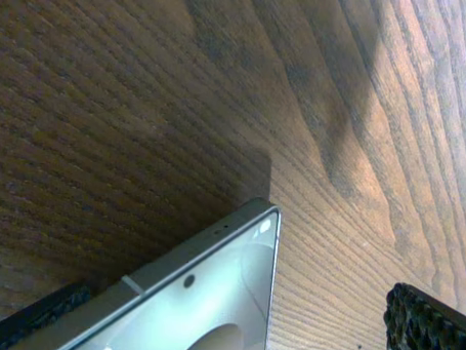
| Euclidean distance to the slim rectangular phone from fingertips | 2 centimeters. |
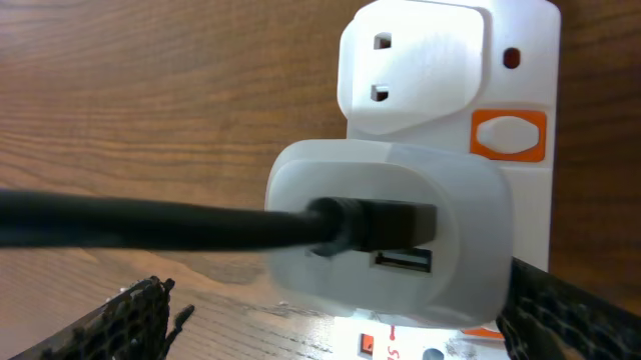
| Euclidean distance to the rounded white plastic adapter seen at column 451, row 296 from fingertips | 4 centimeters. |
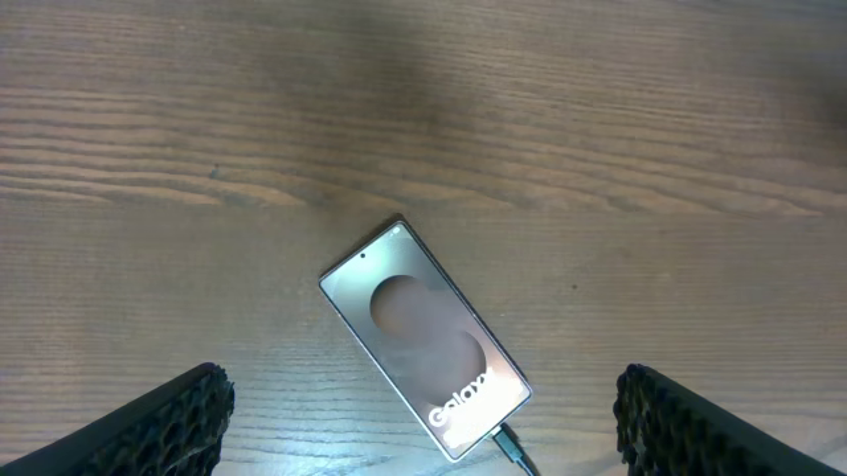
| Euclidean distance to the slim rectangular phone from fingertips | 22 centimeters. |
